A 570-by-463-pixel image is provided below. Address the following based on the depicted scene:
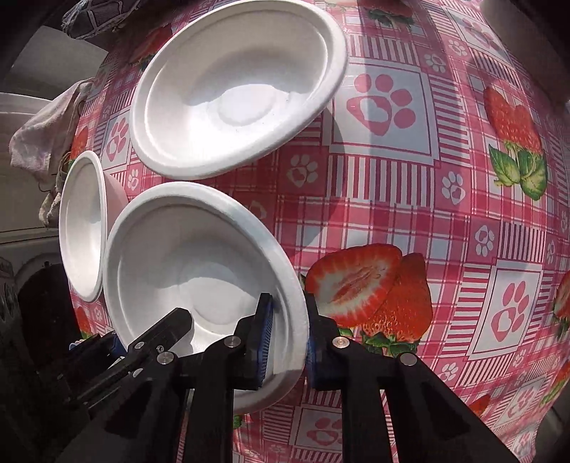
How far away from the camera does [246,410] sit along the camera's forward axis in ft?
0.32

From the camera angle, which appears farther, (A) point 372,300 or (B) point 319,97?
(A) point 372,300

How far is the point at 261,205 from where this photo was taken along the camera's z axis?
14.4 centimetres

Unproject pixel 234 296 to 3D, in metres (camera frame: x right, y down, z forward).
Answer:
(-0.033, 0.035, 0.135)

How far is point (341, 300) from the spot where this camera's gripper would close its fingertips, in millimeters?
36

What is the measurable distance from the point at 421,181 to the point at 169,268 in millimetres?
184

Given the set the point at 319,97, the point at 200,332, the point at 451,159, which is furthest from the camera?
the point at 200,332

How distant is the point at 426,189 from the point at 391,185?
0.03 m

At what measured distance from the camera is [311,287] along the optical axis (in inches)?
5.59

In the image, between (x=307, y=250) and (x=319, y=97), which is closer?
(x=319, y=97)

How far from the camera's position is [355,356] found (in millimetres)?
70

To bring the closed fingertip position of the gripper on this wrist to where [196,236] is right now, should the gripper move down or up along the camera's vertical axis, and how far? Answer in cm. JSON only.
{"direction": "up", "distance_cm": 4.0}

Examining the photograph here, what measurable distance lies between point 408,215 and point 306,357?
10.4 centimetres

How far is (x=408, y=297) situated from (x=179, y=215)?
0.512ft

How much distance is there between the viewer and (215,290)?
14.1 cm

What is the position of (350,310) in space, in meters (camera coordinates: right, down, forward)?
(0.042, 0.045, 0.138)

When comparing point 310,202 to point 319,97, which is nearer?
point 319,97

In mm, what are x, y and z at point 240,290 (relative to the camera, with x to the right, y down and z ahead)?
(-29, 30, 133)

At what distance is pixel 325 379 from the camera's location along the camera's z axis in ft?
0.22

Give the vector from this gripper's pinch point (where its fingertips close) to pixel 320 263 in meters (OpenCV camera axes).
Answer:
(0.020, -0.023, 0.011)

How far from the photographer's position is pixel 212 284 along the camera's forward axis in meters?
0.14

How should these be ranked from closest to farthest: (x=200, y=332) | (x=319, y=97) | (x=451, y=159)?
(x=319, y=97)
(x=451, y=159)
(x=200, y=332)

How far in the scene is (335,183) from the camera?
0.13 metres

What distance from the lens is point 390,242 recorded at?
0.425ft

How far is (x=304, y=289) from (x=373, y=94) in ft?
0.48

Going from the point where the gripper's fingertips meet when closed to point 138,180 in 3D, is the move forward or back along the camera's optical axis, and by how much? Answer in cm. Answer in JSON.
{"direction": "forward", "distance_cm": 4.0}

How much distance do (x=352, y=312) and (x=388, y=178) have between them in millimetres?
90
